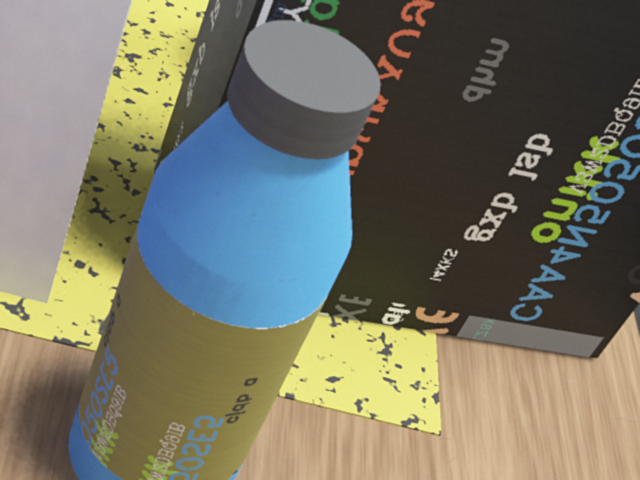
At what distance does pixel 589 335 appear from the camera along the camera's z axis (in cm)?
42.5

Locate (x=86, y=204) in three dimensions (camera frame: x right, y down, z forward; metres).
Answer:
(-0.078, -0.012, 0.405)

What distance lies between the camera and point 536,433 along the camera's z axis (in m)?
0.401

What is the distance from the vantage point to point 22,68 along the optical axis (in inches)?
12.24

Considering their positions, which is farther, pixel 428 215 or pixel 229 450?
pixel 428 215

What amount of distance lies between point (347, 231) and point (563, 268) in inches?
5.57

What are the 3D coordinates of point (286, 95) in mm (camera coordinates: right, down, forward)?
(-7, -29, 244)

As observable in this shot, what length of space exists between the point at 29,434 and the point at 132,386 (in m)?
0.055

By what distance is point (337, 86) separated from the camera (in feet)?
0.826

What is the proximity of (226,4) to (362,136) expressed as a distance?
0.180ft

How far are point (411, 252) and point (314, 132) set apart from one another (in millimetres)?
145

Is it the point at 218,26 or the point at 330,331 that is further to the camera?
the point at 330,331

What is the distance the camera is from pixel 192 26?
1.632ft

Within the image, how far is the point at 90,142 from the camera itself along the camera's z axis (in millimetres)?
327

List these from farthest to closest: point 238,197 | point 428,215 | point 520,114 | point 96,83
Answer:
point 428,215, point 520,114, point 96,83, point 238,197

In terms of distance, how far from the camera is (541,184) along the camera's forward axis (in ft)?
1.217

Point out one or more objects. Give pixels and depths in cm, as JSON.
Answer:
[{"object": "bottle", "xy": [228, 265], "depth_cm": 26.3}]

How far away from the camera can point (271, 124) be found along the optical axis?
9.77 inches
